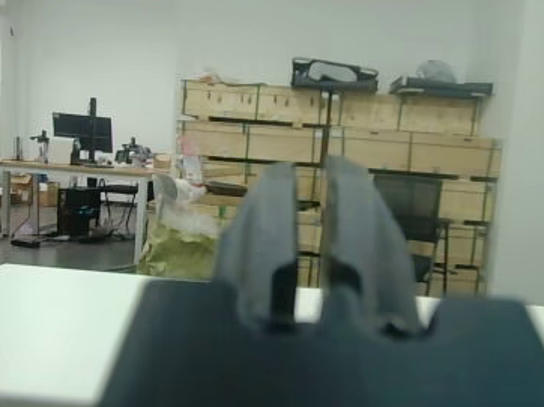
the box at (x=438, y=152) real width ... 0.21 m
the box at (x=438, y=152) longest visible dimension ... 0.43 m
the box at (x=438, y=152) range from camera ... 2.47 m
